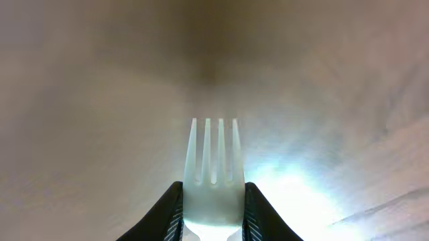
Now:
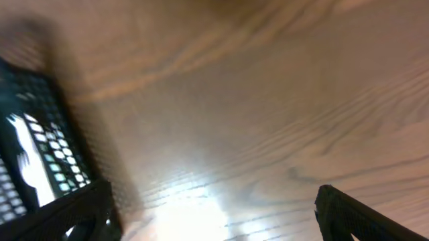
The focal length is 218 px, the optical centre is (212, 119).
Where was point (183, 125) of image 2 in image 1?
[45, 207]
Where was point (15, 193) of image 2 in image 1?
out of view
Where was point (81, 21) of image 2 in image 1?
out of view
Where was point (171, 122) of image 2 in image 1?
[30, 206]
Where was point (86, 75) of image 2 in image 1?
out of view
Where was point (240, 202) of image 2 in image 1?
out of view
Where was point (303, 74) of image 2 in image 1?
[183, 92]
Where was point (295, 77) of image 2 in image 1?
[173, 101]
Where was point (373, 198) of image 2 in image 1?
out of view
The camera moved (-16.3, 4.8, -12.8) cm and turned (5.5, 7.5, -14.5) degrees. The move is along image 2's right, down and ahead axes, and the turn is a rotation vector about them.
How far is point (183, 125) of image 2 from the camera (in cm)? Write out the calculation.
Same point in image 1: (45, 207)
Lens distortion: small
With the camera's turn undone = (45, 207) rotated by (-5.5, -7.5, 14.5) degrees = (-37, 188)
Shift in x = -37 - 183 = -220 px
Pixels from centre = -37 - 212 = -249 px
Depth = (focal length · move right - pixels from centre · move ahead) / shift = (218 · (-16.3) - (-249) · (-12.8)) / (-220) = (-3553.4 - 3187.2) / (-220) = -6740.6 / (-220) = 30.6 cm
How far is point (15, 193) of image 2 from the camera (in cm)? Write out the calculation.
Same point in image 1: out of view, so can't triangulate
Depth by eye ≈ 29.5 cm
